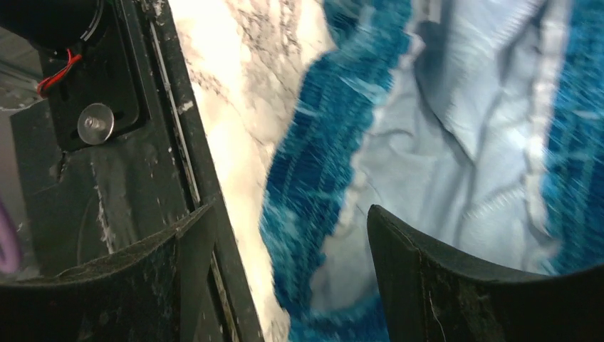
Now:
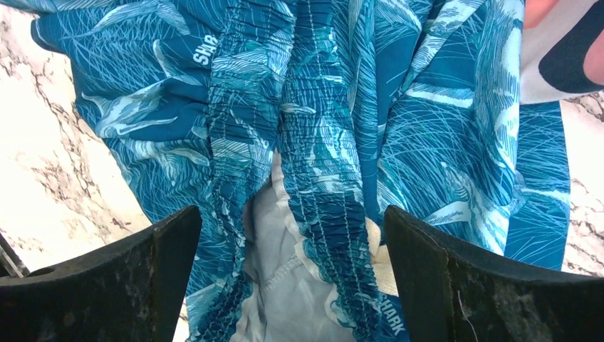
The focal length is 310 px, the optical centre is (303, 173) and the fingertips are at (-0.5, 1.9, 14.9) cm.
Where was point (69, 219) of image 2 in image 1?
[256, 70]
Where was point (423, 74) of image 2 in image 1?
out of view
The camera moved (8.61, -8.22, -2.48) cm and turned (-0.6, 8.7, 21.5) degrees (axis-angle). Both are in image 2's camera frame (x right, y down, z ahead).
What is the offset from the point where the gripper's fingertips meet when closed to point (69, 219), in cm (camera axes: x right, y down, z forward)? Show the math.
Same point in image 1: (256, 70)
Lens distortion: small
Without the rotation = (256, 70) rotated by (0.6, -8.7, -21.5) degrees = (170, 96)
Disparity in y = 96 − 219 = -123 px
Pixels from centre = 96 − 173 = -77 px
Depth = (focal length × move down − pixels from centre × move ahead) / disparity = (310 × (-8.22) − (-77) × (-2.48)) / (-123) = (-2548.2 − 190.96) / (-123) = -2739.16 / (-123) = 22.3 cm
Right of the camera ≈ -17.1 cm
Down from the camera ≈ 3.4 cm
From the fingertips = (right, down, depth) − fingertips = (-17.1, 3.4, 22.3) − (-0.5, 1.9, 14.9) = (-16.6, 1.5, 7.4) cm
Between the fingers? no
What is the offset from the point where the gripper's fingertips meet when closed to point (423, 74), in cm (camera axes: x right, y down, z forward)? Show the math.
Same point in image 1: out of view, so can't triangulate
Depth by eye ≈ 16.1 cm
Right of the camera = (x − centre x) × depth / focal length = (423 − 303) × 16.1 / 310 = 6.2 cm
Down from the camera = (y − centre y) × depth / focal length = (74 − 173) × 16.1 / 310 = -5.1 cm
From the fingertips = (right, down, depth) − fingertips = (6.2, -5.1, 16.1) − (-0.5, 1.9, 14.9) = (6.7, -7.0, 1.2) cm
Between the fingers? no
